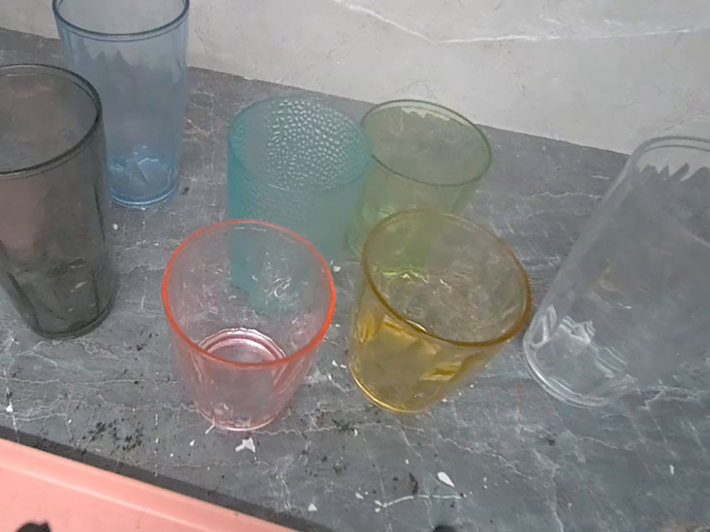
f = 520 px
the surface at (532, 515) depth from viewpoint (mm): 311
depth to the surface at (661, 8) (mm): 486
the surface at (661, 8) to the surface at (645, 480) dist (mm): 353
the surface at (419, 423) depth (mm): 327
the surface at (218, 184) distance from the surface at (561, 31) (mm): 328
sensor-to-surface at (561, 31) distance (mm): 501
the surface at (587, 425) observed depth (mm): 356
